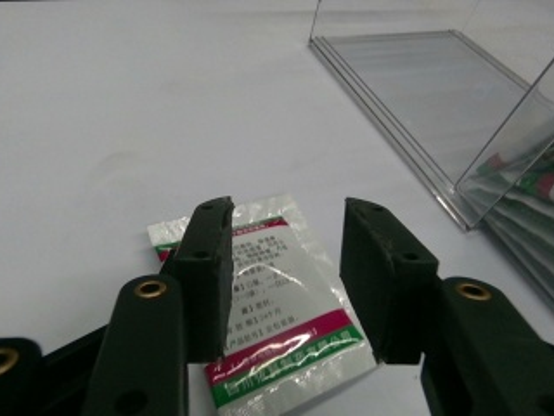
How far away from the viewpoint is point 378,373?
0.469 ft

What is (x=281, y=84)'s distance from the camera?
10.03 inches

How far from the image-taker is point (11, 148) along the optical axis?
17.9 cm

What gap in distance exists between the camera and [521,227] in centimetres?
17.8

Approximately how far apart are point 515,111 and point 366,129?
0.298 feet

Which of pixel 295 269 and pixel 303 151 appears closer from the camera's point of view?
pixel 295 269

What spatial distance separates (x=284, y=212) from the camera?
183 mm

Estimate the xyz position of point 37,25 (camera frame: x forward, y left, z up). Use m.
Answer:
(0.253, 0.170, 0.130)

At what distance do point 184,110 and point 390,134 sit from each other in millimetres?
126

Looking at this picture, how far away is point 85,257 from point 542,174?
0.653ft

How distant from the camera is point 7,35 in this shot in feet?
0.785

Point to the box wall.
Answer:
[490, 146]

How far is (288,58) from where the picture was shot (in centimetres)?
27.9

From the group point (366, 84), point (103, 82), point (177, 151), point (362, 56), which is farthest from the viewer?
point (362, 56)

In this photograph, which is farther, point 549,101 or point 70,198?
point 70,198

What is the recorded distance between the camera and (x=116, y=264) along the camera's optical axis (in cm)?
15.0

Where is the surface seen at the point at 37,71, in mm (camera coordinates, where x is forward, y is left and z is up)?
(220, 148, 84)

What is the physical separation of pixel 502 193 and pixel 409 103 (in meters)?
0.112
